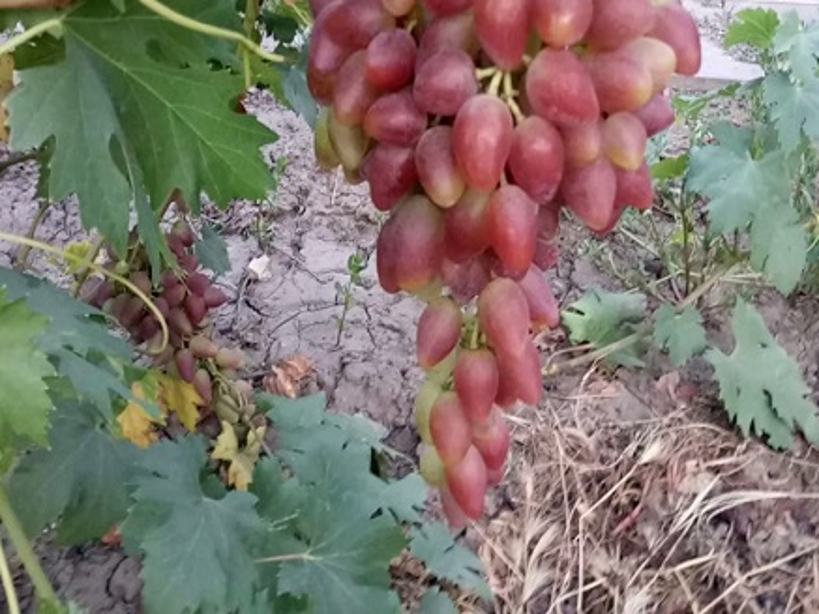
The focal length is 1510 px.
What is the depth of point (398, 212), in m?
0.501
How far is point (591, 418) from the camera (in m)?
1.030
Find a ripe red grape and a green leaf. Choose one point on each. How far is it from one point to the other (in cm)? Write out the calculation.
Ripe red grape: at (505, 17), depth ≈ 45.9 cm
Green leaf: at (141, 113), depth ≈ 61.7 cm
Offset across the image ≈ 14.3 cm
Depth offset = 61.7 - 45.9 = 15.8 cm
Distance = √(offset across the image² + depth offset²) = √(14.3² + 15.8²) = 21.3 cm
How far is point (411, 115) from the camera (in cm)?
48.0
